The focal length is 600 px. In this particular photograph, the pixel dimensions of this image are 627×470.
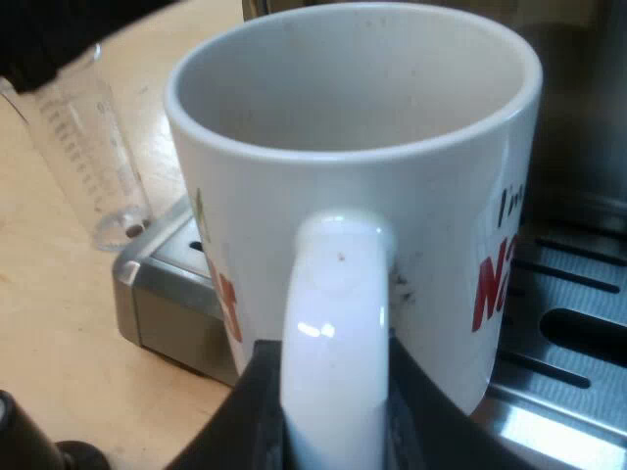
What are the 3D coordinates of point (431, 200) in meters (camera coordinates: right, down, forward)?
(0.021, -0.009, 0.117)

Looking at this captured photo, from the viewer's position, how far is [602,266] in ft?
0.795

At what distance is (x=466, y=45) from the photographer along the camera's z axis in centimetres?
15.5

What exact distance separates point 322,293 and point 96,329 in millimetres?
260

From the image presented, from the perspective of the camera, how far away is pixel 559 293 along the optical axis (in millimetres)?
235

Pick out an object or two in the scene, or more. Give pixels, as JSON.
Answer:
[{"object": "clear graduated measuring glass", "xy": [92, 158]}]

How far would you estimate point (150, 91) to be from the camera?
0.522 m

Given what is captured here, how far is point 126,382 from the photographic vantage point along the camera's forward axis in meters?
0.295

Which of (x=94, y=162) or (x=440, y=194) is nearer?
(x=440, y=194)

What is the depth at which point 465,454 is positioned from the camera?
6.9cm

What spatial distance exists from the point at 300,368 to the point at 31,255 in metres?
0.336

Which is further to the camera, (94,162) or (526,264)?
(94,162)

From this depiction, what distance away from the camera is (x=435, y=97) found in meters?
0.167

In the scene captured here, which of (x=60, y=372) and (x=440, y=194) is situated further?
(x=60, y=372)

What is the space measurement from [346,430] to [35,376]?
267 millimetres

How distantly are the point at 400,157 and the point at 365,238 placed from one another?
1.7 cm

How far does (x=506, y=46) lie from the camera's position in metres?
0.144

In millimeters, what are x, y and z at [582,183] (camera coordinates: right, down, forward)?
(115, -27, 266)
